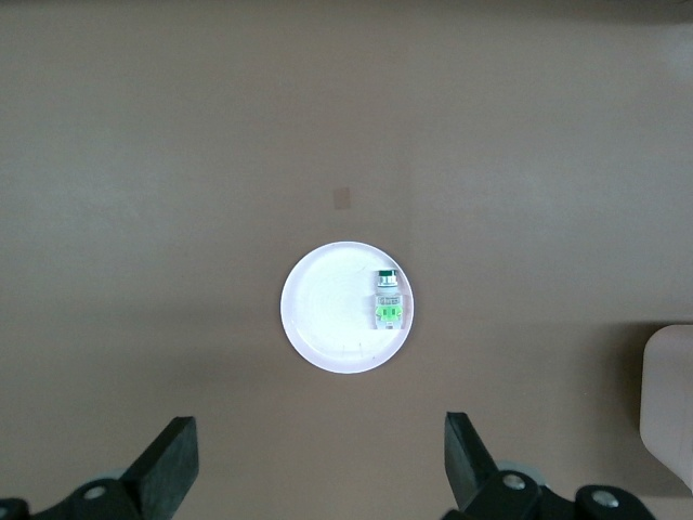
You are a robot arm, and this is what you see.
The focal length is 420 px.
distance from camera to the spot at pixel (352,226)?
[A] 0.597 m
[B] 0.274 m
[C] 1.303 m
A
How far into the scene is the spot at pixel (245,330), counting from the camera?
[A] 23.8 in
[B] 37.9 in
A
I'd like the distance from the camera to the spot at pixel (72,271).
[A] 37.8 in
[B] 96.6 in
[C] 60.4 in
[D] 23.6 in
D
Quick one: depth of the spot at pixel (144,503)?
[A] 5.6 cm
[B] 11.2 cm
B
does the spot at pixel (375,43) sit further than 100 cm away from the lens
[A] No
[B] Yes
A
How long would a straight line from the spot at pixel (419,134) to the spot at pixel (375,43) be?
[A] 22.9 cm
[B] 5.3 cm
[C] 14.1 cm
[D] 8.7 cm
C
